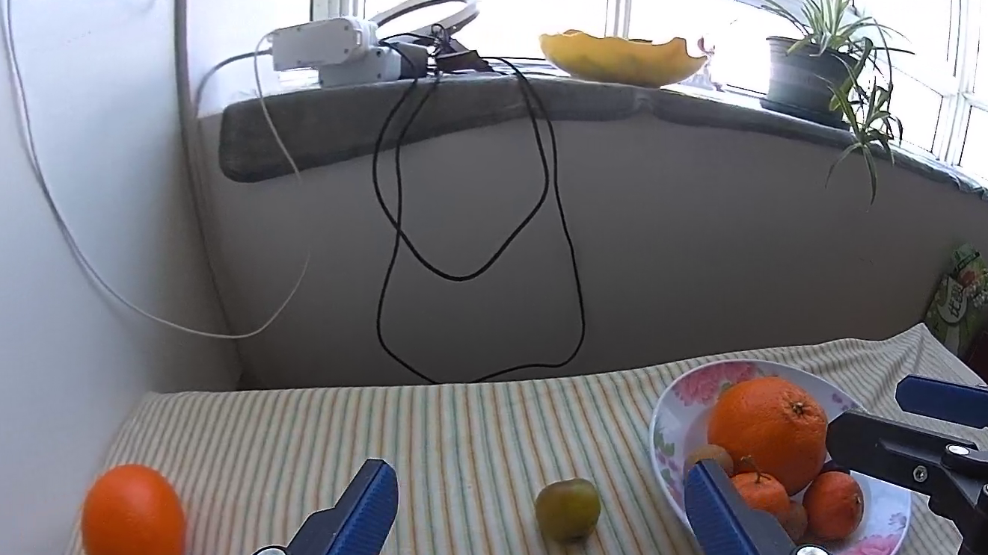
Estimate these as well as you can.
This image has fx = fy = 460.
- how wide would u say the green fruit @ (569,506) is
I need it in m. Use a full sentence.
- The estimated width of the green fruit @ (569,506) is 0.032 metres.
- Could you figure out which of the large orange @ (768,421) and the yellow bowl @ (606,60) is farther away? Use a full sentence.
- Between the large orange @ (768,421) and the yellow bowl @ (606,60), the greater distance from the camera belongs to the yellow bowl.
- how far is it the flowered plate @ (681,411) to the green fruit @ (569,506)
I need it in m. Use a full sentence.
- The direct distance between the flowered plate @ (681,411) and the green fruit @ (569,506) works out to 0.100 metres.
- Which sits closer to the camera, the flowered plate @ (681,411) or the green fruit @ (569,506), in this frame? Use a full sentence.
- From the camera's viewpoint, the closer of the flowered plate @ (681,411) and the green fruit @ (569,506) is the green fruit.
